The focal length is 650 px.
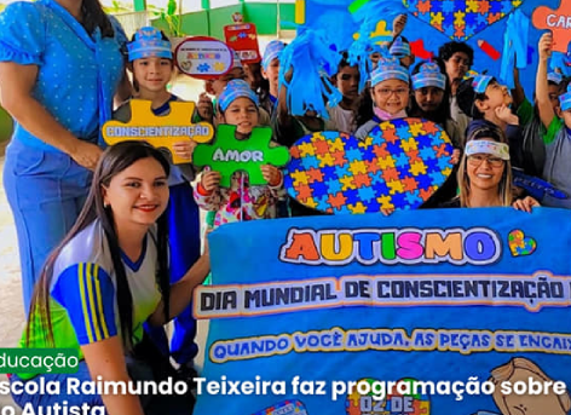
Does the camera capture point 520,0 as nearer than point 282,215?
No

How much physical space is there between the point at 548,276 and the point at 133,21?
24.9 feet

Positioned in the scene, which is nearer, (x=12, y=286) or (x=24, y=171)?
(x=24, y=171)

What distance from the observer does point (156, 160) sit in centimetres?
175

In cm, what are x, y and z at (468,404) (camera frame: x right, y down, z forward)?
(51, 54, 180)

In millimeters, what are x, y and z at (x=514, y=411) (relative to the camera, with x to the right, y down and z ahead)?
(629, 560, 1785)

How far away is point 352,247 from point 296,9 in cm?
247

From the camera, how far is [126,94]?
2.29m

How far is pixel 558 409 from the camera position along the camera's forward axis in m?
1.80

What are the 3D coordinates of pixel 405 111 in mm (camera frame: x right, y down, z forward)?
(451, -358, 2412)

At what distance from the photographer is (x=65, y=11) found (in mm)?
2032

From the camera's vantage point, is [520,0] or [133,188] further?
[520,0]

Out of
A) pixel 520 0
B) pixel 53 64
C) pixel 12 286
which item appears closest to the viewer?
pixel 53 64

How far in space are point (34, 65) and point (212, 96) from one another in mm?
1021

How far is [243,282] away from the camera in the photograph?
1.96 meters

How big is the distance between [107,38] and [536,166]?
5.39ft

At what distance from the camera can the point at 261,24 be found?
57.6ft

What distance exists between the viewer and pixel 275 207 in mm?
2269

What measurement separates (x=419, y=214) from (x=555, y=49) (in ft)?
3.37

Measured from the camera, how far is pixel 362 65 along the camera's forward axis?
115 inches

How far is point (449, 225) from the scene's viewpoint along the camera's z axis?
6.64ft

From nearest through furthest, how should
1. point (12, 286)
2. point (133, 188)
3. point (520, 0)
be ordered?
point (133, 188), point (12, 286), point (520, 0)

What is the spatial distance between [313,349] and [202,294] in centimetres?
36
